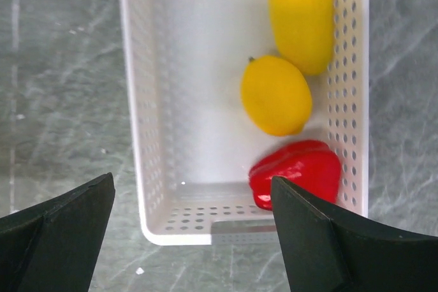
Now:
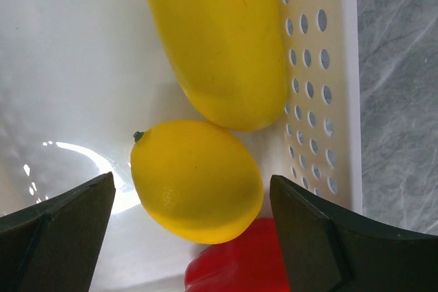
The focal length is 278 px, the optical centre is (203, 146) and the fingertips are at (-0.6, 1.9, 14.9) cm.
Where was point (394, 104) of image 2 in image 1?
[396, 87]
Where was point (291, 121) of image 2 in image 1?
[331, 75]
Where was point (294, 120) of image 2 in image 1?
[333, 75]
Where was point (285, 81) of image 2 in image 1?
[331, 47]
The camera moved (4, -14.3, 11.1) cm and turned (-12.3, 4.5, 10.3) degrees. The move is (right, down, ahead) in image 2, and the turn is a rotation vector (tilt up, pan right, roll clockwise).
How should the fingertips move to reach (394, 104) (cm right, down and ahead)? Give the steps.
In image 1: (396, 87)
Lens distortion: small
Without the rotation = (396, 87) rotated by (12.3, -4.5, -10.3) degrees = (361, -8)
Parallax in y = -8 − 104 = -112 px
Pixels from centre = -8 − 146 = -154 px
Depth = (focal length × move down − pixels from centre × move ahead) / parallax = (278 × (-14.3) − (-154) × 11.1) / (-112) = (-3975.4 − (-1709.4)) / (-112) = -2266 / (-112) = 20.2 cm
Right of the camera ≈ 14.1 cm
Down from the camera ≈ -3.0 cm
Offset = (right, down, depth) − fingertips = (14.1, -3.0, 20.2) − (-0.6, 1.9, 14.9) = (14.7, -4.9, 5.3) cm
Would closing now pinch that exact spot? no
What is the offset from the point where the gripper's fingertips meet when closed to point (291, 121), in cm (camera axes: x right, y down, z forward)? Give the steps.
In image 1: (331, 75)
Lens distortion: small
Without the rotation = (331, 75) rotated by (12.3, -4.5, -10.3) degrees = (295, -12)
Parallax in y = -12 − 121 = -133 px
Pixels from centre = -12 − 146 = -158 px
Depth = (focal length × move down − pixels from centre × move ahead) / parallax = (278 × (-14.3) − (-158) × 11.1) / (-133) = (-3975.4 − (-1753.8)) / (-133) = -2221.6 / (-133) = 16.7 cm
Right of the camera = (x − centre x) × depth / focal length = (291 − 203) × 16.7 / 278 = 5.3 cm
Down from the camera = (y − centre y) × depth / focal length = (121 − 146) × 16.7 / 278 = -1.5 cm
Offset = (right, down, depth) − fingertips = (5.3, -1.5, 16.7) − (-0.6, 1.9, 14.9) = (5.9, -3.4, 1.8) cm
Would closing now pinch that exact spot? no
